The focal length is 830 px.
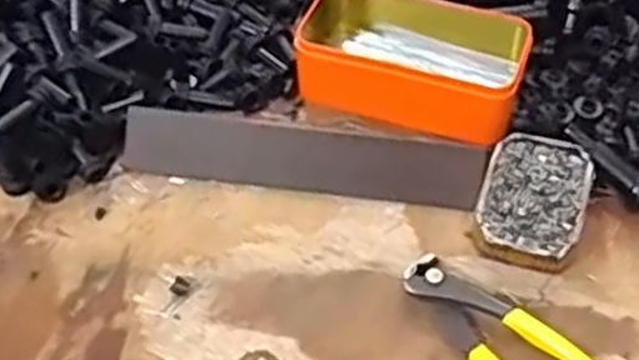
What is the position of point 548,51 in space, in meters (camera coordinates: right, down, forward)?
(0.154, -0.086, 0.550)

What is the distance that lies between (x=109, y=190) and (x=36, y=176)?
0.133 feet

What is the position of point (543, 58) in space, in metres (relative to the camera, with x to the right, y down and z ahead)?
(0.150, -0.081, 0.549)

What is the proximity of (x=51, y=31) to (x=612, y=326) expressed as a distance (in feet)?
1.274

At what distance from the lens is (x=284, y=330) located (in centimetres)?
45.2

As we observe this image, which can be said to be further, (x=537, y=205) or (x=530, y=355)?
(x=537, y=205)

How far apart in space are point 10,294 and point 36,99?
0.395 feet

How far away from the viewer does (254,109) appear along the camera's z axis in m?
0.553

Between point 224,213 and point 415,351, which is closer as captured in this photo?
point 415,351

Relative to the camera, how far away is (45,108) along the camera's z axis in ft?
1.689

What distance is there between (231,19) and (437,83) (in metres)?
0.158

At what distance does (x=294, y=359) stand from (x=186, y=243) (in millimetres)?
99

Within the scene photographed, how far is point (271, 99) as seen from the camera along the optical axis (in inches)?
21.91

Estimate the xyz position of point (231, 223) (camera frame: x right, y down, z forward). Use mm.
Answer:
(-51, 26, 497)

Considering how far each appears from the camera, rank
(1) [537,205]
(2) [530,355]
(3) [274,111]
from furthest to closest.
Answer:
(3) [274,111], (1) [537,205], (2) [530,355]

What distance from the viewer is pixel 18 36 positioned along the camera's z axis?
54.5cm

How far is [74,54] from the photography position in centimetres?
54.5

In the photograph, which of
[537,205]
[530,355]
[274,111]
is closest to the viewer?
[530,355]

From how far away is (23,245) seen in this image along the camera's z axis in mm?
492

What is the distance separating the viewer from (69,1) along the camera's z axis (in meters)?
0.567

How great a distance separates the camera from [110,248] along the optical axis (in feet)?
1.600

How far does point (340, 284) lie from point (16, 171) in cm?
19.7

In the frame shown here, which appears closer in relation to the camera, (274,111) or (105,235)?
(105,235)
